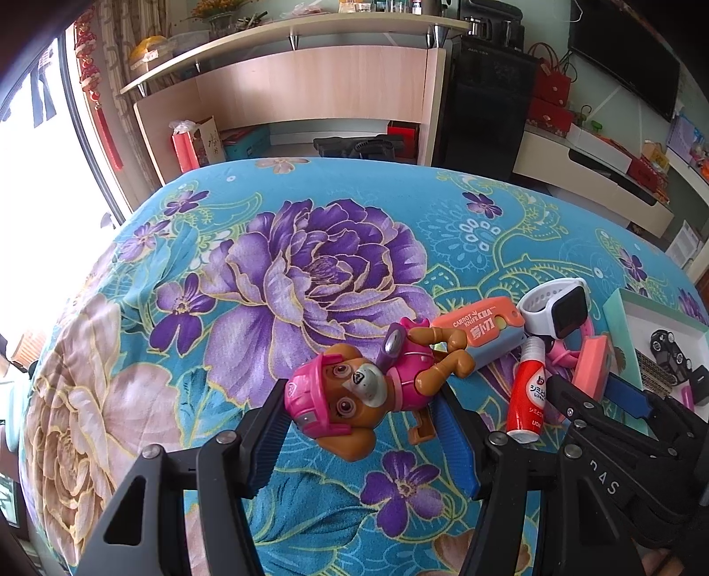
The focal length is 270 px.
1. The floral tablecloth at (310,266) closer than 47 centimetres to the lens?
Yep
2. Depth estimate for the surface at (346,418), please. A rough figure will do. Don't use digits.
Nine centimetres
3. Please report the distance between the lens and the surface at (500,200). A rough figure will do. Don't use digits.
Twenty-seven centimetres
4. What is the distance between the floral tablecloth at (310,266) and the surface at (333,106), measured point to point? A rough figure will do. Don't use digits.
One hundred twenty-five centimetres
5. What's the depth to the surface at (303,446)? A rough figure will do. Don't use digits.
Fourteen centimetres
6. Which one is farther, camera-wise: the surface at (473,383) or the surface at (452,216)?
The surface at (452,216)
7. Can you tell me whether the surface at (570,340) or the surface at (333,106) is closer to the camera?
The surface at (570,340)
